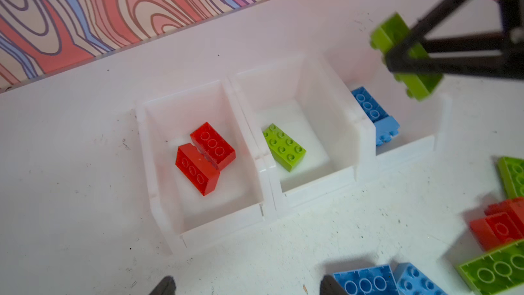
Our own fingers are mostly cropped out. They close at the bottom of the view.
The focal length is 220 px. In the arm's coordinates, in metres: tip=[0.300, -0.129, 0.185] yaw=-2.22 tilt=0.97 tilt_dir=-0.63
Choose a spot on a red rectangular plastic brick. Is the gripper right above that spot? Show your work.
Red rectangular plastic brick: at (197, 168)
Going straight down, the gripper lands at: (248, 294)
Offset right in the image ≈ -0.065 m
Offset up in the image ≈ 0.133 m
Image right, in the arm's axes = (cos(yaw), sin(yaw)) = (cos(-2.22), sin(-2.22)) = (-0.605, -0.797)
Image up, in the arm's axes = (-sin(yaw), cos(yaw)) = (0.797, -0.605)
Move = offset right · image right + offset up · image up = -0.065 · (-0.605, -0.797) + 0.133 · (0.797, -0.605) = (0.145, -0.029) m
Target = tip + move = (0.300, -0.129) + (0.145, -0.029) = (0.445, -0.158) m
Length of the move = √(0.145² + (-0.029)²) = 0.148 m
Lined up (within 0.02 m)? 0.148 ≥ 0.02, so no
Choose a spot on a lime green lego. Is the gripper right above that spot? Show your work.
Lime green lego: at (503, 276)
Going straight down, the gripper lands at: (248, 294)
Offset right in the image ≈ 0.268 m
Offset up in the image ≈ 0.013 m
Image right, in the arm's axes = (cos(yaw), sin(yaw)) = (cos(-2.22), sin(-2.22)) = (-0.605, -0.797)
Image up, in the arm's axes = (-sin(yaw), cos(yaw)) = (0.797, -0.605)
Move = offset right · image right + offset up · image up = 0.268 · (-0.605, -0.797) + 0.013 · (0.797, -0.605) = (-0.152, -0.221) m
Target = tip + move = (0.300, -0.129) + (-0.152, -0.221) = (0.148, -0.350) m
Length of the move = √((-0.152)² + (-0.221)²) = 0.268 m
Lined up (within 0.02 m)? 0.268 ≥ 0.02, so no
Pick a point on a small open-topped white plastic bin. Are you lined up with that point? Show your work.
Small open-topped white plastic bin: at (195, 218)
Going straight down, the gripper lands at: (248, 294)
Offset right in the image ≈ -0.069 m
Offset up in the image ≈ 0.081 m
Image right, in the arm's axes = (cos(yaw), sin(yaw)) = (cos(-2.22), sin(-2.22)) = (-0.605, -0.797)
Image up, in the arm's axes = (-sin(yaw), cos(yaw)) = (0.797, -0.605)
Move = offset right · image right + offset up · image up = -0.069 · (-0.605, -0.797) + 0.081 · (0.797, -0.605) = (0.106, 0.006) m
Target = tip + move = (0.300, -0.129) + (0.106, 0.006) = (0.406, -0.123) m
Length of the move = √(0.106² + 0.006²) = 0.106 m
Lined up (within 0.02 m)? 0.106 ≥ 0.02, so no
